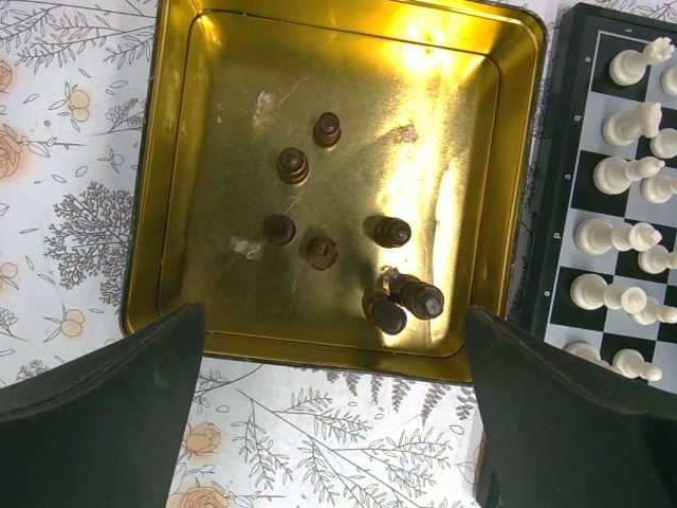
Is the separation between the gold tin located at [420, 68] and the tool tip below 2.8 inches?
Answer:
no
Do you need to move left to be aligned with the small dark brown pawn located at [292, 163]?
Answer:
yes
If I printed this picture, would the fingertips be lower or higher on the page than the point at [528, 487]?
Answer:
higher
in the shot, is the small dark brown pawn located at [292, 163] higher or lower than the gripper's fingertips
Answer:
higher
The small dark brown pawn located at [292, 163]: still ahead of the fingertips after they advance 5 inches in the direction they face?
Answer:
no
